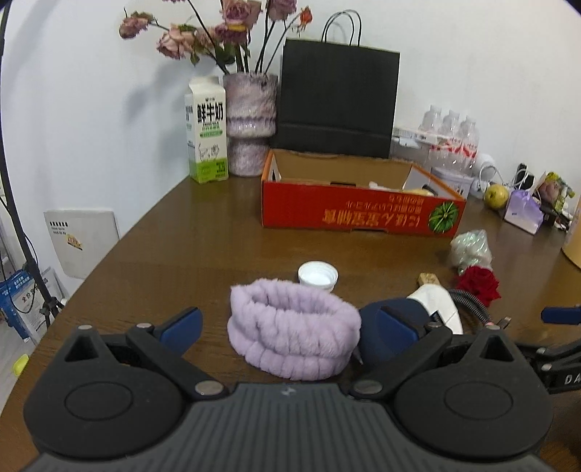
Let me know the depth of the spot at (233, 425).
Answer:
0.046 meters
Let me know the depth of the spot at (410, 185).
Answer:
0.562 meters
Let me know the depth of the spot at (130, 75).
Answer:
0.567 meters
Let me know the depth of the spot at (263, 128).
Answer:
0.550 meters
